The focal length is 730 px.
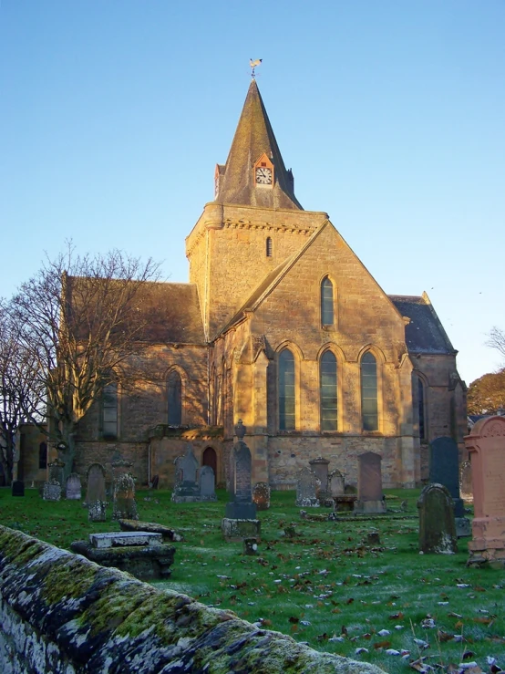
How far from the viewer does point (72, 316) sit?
35.9m

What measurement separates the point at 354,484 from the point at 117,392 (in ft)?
45.6

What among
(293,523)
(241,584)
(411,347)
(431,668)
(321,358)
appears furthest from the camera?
(411,347)

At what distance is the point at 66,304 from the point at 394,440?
1679 centimetres

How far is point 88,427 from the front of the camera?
3809 cm

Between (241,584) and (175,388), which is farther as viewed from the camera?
(175,388)

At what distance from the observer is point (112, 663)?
8.33 feet

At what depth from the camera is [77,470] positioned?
37438 millimetres

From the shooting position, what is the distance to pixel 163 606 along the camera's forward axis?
2721 millimetres

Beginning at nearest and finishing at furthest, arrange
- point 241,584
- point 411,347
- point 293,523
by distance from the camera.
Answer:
point 241,584, point 293,523, point 411,347

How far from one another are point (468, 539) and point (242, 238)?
3038cm

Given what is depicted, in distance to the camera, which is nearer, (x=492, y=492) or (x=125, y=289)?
(x=492, y=492)

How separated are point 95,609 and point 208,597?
622 centimetres

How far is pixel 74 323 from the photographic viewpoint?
3509 centimetres

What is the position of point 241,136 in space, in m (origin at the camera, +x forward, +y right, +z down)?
(45.66, -0.71, -12.49)

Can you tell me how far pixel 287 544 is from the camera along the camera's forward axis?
47.1ft

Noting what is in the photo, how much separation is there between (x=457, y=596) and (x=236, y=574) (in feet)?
11.2

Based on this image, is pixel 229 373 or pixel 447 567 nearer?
pixel 447 567

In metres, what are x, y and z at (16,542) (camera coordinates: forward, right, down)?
(4.51, -1.45, 1.26)

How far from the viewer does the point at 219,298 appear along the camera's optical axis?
41750mm

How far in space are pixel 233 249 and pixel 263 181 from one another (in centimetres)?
522

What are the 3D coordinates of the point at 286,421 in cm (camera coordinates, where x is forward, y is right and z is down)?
(3291, 153, 381)

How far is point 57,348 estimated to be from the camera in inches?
1336
